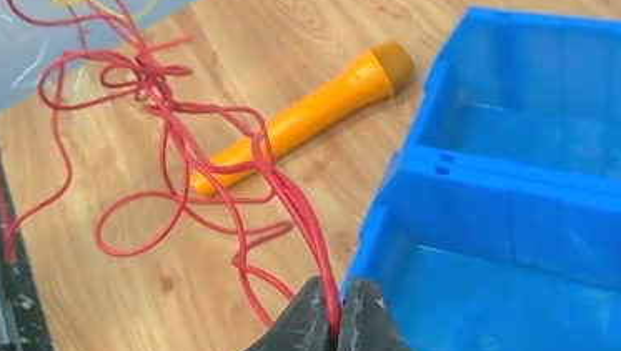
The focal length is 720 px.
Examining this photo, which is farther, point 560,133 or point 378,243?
point 560,133

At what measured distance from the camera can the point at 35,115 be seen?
2.757 ft

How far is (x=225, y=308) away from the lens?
614mm

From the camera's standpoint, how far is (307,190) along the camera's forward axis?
0.660m

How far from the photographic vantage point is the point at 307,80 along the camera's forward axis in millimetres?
741

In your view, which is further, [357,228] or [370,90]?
[370,90]

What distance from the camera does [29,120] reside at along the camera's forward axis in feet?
2.753

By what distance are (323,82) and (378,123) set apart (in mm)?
86

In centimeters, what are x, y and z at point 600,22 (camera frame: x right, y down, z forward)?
(21.8, -11.5, 52.5)

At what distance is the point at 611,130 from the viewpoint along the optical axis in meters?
0.591

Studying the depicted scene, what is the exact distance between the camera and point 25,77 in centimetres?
90.2

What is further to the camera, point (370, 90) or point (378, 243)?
point (370, 90)

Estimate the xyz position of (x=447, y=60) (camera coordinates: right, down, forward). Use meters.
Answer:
(0.120, -0.099, 0.620)

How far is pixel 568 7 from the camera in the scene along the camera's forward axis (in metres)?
0.691

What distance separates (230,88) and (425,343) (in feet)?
1.186

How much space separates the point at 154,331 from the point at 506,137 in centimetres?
35.1

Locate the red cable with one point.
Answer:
(165,132)

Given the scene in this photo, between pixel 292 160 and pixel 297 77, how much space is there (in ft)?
0.349
